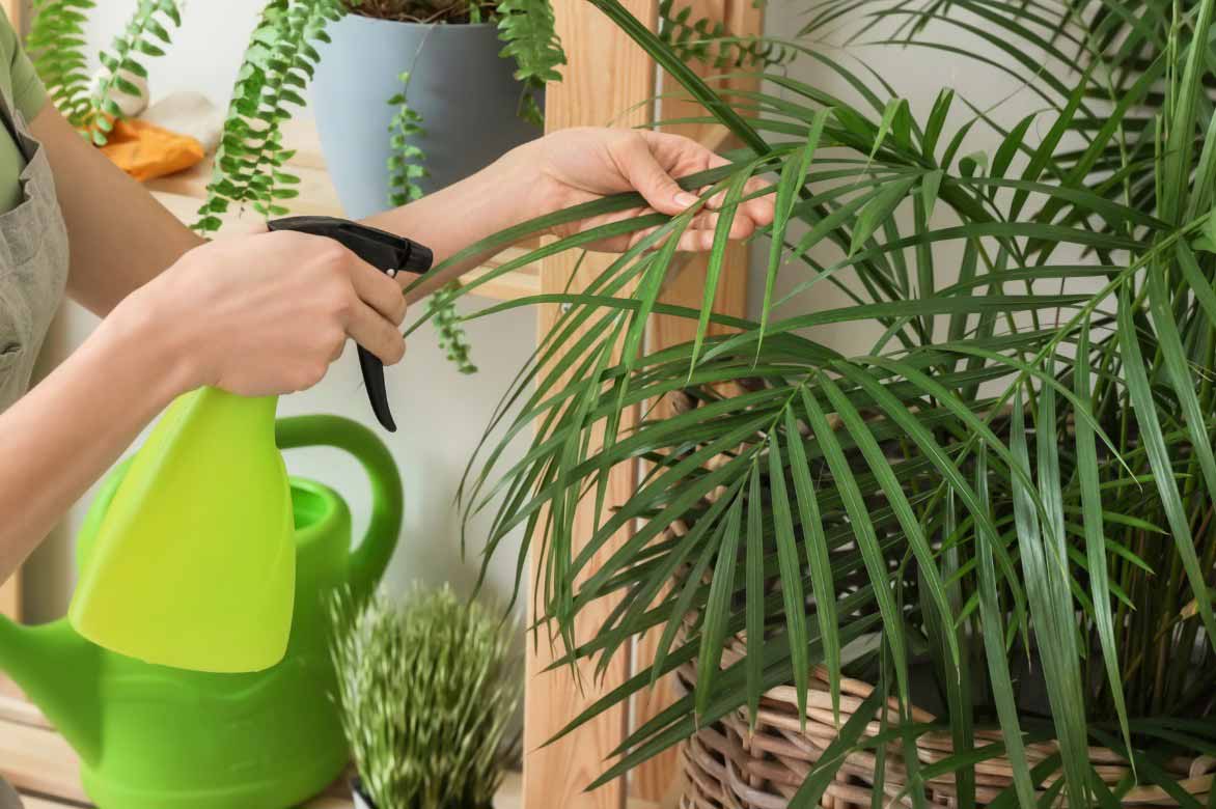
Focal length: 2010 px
Q1. Estimate the distance between the camera and the spray bottle nozzle seen at (379, 257). Answer in meters.
A1. Estimated at 1.12 meters.

Q2. Give me the depth of the trailing vine seen at (408, 193). Answer in meters.
A2. I'd say 1.37 meters.

Q3. Given the gray plant pot seen at (436, 92) and the green spray bottle seen at (214, 515), return the one farther from the camera.
A3. I think the gray plant pot.

Q4. Which of pixel (369, 669) and pixel (640, 72) is at the front, depth-wise?
A4. Pixel (640, 72).

Q5. At what distance from the camera does pixel (95, 218) appear, in meters?
A5. Estimated at 1.31 meters.

Q6. The gray plant pot seen at (436, 92) is how far from the trailing vine seen at (408, 193), in meters?
A6. approx 0.07 meters

Q7. Need depth of pixel (659, 205) from the camera. Answer in meters.
A7. Its depth is about 1.14 meters.

